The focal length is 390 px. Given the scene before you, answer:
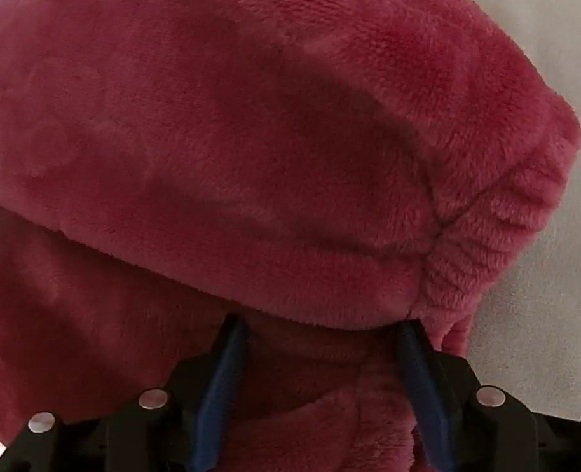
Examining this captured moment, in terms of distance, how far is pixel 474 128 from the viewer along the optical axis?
85mm

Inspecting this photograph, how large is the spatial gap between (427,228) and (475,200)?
14 millimetres

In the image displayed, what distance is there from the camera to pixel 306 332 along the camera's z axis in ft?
0.386

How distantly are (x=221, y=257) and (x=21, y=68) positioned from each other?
0.095 meters

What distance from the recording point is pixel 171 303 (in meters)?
0.123

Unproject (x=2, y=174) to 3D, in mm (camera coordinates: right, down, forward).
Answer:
(-100, -20, 109)

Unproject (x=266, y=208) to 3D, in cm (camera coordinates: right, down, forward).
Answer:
(-0.6, -0.7, 10.1)

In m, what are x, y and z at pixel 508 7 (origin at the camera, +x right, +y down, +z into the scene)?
(0.114, -0.123, 0.162)

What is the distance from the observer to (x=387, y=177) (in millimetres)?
95

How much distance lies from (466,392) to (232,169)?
78mm

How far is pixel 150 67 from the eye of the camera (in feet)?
0.308

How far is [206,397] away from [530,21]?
220 mm

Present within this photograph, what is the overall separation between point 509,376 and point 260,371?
107 millimetres

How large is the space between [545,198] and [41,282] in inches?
6.67

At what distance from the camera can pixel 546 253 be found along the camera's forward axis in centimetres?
14.5

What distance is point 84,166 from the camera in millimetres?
104

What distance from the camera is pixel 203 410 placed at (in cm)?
7.9

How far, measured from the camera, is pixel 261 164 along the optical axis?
98 mm
